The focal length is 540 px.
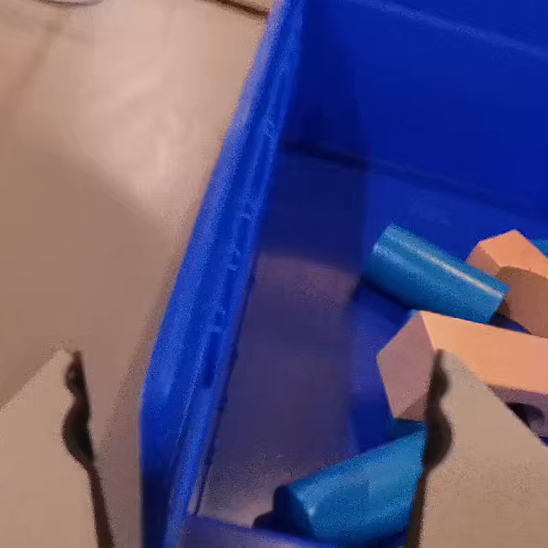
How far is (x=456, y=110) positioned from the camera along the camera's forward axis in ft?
1.102

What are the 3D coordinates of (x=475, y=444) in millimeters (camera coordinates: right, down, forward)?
(36, 31, 94)

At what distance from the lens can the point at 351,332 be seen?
0.253 metres

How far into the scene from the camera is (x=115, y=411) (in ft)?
0.645

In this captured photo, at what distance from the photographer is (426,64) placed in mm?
326

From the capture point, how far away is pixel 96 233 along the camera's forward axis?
0.264 m

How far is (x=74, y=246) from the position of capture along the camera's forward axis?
0.255 m

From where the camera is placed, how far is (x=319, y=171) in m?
0.341

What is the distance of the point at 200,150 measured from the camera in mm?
332

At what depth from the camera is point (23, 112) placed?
31.9cm
